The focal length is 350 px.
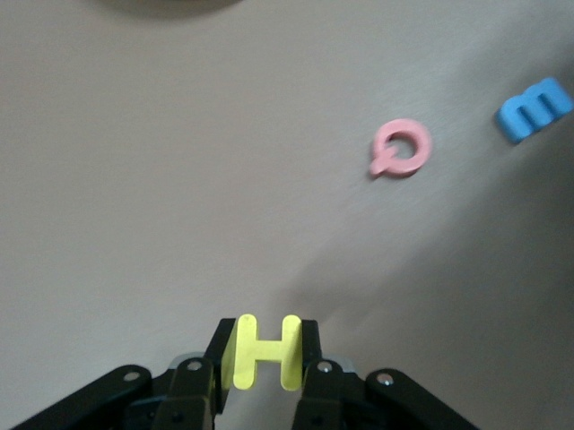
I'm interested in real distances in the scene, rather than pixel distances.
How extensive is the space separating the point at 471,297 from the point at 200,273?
0.155 metres

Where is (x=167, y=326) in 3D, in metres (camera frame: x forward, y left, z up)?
(0.205, 0.073, -0.064)

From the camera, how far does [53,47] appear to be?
24.3 cm

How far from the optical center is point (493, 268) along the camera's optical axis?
0.193m

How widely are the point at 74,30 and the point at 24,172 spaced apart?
10.6 centimetres

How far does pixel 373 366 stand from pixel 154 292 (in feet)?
0.440

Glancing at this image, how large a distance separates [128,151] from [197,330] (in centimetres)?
12.2

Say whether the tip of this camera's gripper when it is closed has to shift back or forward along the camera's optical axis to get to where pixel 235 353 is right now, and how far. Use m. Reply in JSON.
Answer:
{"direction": "back", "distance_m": 0.019}

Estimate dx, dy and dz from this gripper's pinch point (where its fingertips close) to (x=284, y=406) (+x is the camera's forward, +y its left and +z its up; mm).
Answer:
(28, -7, -42)

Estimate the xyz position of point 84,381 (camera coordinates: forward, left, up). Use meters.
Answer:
(0.205, 0.122, -0.097)

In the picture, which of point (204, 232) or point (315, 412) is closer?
point (315, 412)

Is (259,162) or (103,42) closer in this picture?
(259,162)

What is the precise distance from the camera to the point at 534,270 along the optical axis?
190mm

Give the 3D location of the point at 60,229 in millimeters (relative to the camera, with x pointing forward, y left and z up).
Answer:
(220, 147, -7)

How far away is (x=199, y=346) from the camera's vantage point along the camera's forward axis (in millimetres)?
201

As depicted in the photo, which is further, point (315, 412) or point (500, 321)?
point (500, 321)

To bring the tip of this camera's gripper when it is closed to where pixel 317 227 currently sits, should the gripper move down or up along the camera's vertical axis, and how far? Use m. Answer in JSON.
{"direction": "up", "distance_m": 0.057}

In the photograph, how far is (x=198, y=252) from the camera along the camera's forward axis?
21.0 centimetres

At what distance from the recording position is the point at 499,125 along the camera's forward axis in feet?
0.672

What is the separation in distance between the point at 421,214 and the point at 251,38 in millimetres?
158

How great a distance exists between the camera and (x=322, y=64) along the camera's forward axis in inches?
8.73

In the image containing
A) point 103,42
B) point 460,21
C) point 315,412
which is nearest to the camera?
point 315,412

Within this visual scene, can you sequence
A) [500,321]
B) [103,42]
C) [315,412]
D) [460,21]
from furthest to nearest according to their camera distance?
[103,42], [460,21], [500,321], [315,412]

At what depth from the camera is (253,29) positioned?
23.1 centimetres

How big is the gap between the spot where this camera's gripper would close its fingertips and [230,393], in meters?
0.054

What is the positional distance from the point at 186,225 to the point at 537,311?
0.205 m

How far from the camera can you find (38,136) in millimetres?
233
